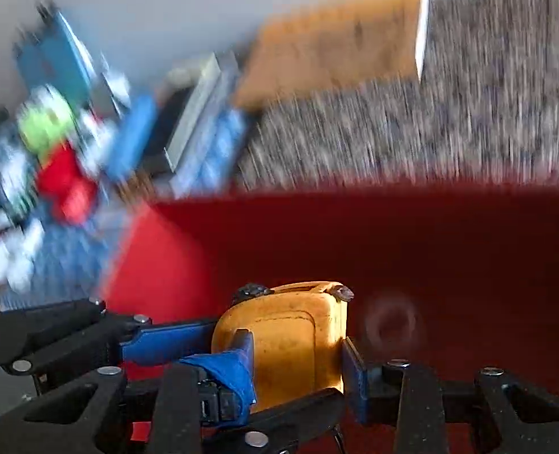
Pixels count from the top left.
> Which object, the point at (274, 301) or the point at (381, 20), has more distance to the camera?
A: the point at (274, 301) B: the point at (381, 20)
B
> From where the camera stands, is the point at (290, 36) or the point at (98, 414) closer?
A: the point at (98, 414) B: the point at (290, 36)
A
> How far is the point at (372, 36) from where the picture was taken?
A: 31.2 cm B: 44.6 cm
B
> Depth estimate for the point at (511, 344), please.
A: 21.5 cm B: 3.5 cm C: 11.7 cm D: 6.4 cm
A
> How much distance separates the camera from the point at (198, 44)?
A: 66.2 cm B: 139.8 cm
A
> Straight-line distance, the point at (98, 414) to the point at (372, 36)?
A: 47.5 cm B: 218.3 cm C: 101.9 cm
A
> How far apart are the point at (381, 20) and the point at (274, 301) in real space, point to point?
A: 43.6 cm B: 95.1 cm C: 207.6 cm
A
